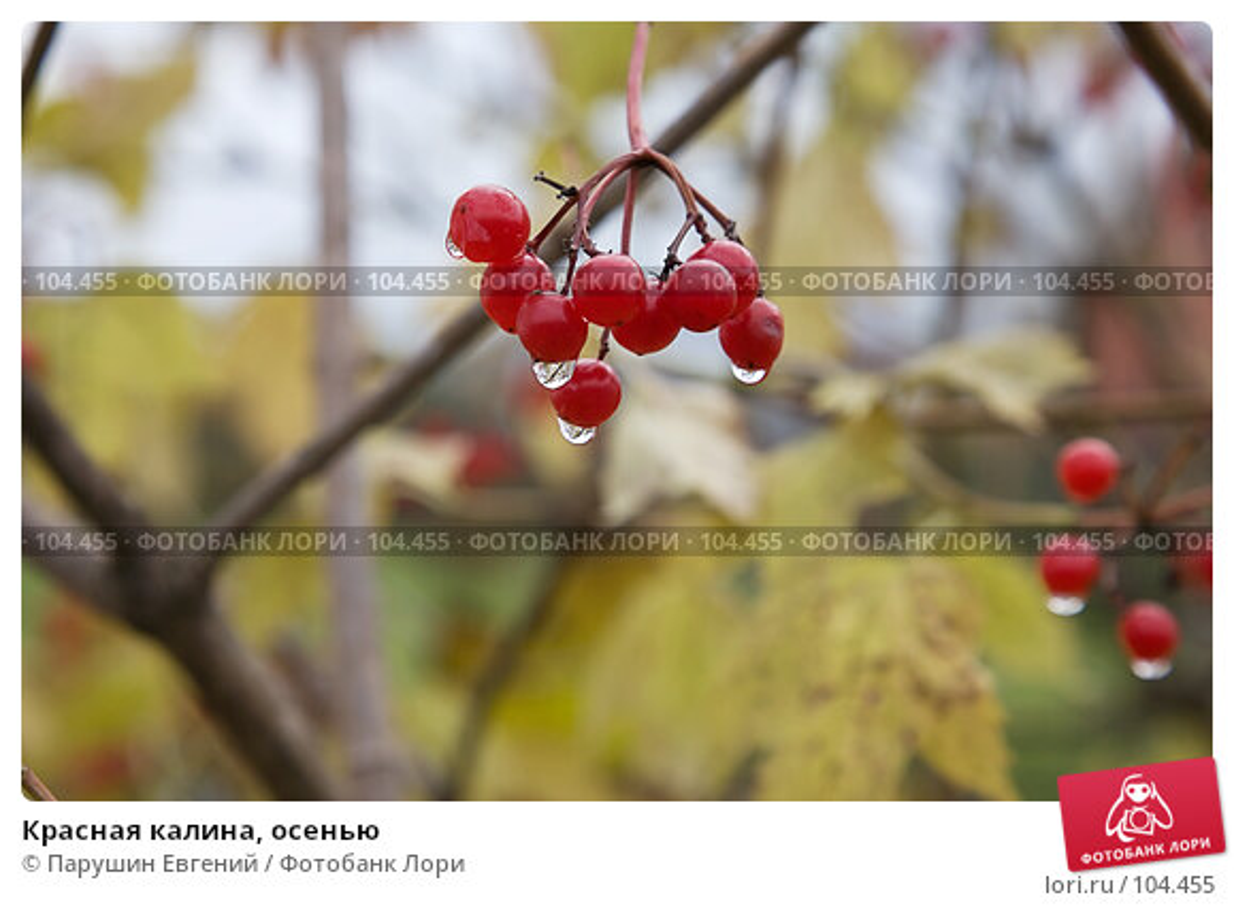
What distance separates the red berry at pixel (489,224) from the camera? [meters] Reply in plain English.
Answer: The red berry at pixel (489,224) sits about 0.235 meters away.
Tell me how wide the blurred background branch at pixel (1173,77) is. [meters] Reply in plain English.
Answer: Maybe 0.006 meters.
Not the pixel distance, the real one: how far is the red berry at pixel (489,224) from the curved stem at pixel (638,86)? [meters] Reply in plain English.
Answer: Close to 0.029 meters.
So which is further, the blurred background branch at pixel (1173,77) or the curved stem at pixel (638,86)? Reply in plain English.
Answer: The blurred background branch sits farther back.
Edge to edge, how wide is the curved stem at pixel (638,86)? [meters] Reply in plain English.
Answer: The curved stem at pixel (638,86): about 0.002 meters.
